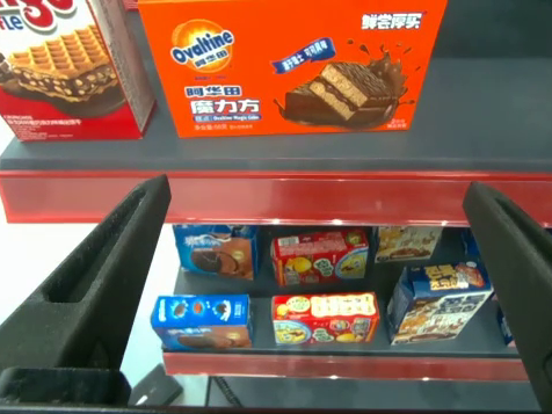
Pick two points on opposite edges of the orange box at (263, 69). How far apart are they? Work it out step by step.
Physical size ≈ 16.8 cm
Edges: (158, 69), (426, 69)
Size in the image = 426 - 158 = 268 px
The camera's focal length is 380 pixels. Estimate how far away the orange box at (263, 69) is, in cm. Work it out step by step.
Distance = focal length * physical size / size in the image = 380 * 16.8 / 268 = 23.8 cm
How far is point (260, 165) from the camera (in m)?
0.263
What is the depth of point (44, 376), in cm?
6.5
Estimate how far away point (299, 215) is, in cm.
27.1
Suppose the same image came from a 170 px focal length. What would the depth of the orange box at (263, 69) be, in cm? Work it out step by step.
Distance = focal length * physical size / size in the image = 170 * 16.8 / 268 = 10.7 cm
